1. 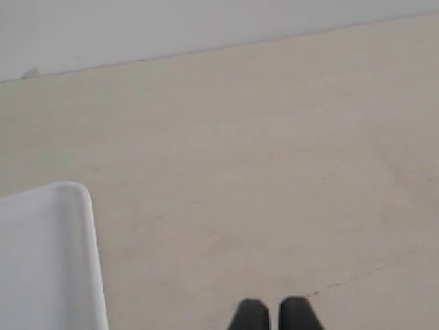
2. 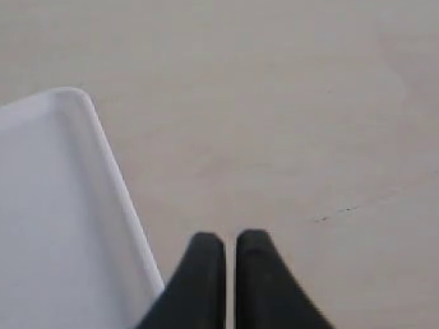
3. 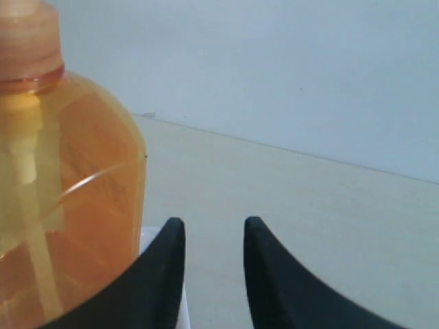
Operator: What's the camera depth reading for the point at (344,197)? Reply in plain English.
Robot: Somewhere near 44.6 cm.
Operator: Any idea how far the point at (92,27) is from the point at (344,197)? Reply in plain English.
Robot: About 40.5 cm.
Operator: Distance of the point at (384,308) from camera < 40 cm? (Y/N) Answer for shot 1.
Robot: Y
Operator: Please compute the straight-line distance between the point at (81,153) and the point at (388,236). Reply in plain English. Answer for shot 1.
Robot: That's roughly 29.7 cm.
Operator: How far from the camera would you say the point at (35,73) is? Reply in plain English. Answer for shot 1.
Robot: Around 69.8 cm.
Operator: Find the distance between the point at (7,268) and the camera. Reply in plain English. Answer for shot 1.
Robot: 42.3 cm.
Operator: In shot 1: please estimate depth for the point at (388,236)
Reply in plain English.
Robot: Close to 37.5 cm.
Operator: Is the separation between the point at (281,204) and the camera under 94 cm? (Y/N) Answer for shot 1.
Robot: Y
